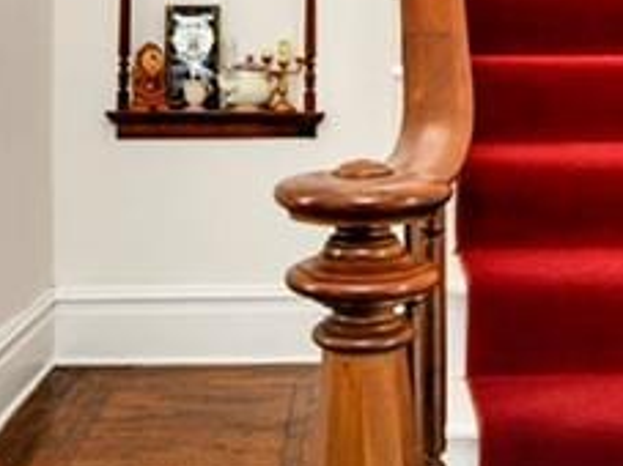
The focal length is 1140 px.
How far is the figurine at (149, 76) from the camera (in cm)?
376.8
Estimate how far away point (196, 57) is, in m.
3.775
